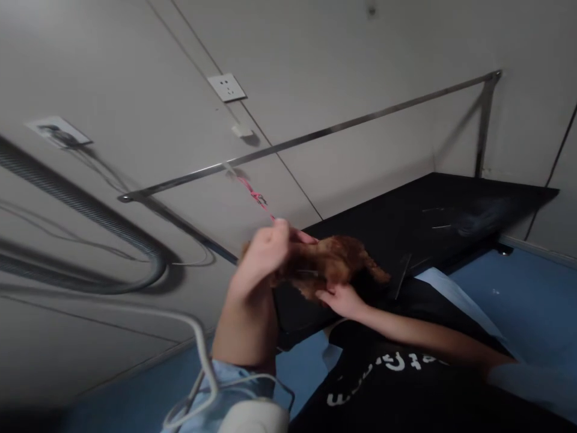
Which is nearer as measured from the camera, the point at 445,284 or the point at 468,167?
the point at 445,284

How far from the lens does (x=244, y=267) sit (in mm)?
271

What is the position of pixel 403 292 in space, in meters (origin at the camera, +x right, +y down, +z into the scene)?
(0.350, 0.315, 0.515)

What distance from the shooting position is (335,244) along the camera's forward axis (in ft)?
1.69

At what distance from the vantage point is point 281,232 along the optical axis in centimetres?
26.9

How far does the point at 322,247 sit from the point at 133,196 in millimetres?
530

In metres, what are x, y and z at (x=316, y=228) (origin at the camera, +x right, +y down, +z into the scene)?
(0.178, 0.101, 1.200)

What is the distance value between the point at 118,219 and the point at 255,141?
78.9 centimetres

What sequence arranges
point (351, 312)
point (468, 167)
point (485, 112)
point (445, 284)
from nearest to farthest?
1. point (351, 312)
2. point (445, 284)
3. point (485, 112)
4. point (468, 167)

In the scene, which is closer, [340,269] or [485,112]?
[340,269]

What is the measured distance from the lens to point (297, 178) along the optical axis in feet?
3.27

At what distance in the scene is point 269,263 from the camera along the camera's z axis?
0.846 feet

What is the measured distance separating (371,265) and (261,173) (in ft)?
2.35

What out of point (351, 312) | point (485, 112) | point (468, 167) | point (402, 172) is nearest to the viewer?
point (351, 312)

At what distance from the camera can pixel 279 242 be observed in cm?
26.2

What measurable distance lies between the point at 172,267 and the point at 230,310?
1.07 m

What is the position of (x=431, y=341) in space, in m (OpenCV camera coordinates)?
(0.232, 0.277, 0.262)

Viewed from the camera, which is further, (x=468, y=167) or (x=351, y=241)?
(x=468, y=167)

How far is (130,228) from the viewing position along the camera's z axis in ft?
3.63

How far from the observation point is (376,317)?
330mm

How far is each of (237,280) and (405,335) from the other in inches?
12.07

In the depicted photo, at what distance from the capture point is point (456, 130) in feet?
2.58

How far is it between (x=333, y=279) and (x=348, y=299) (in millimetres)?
75
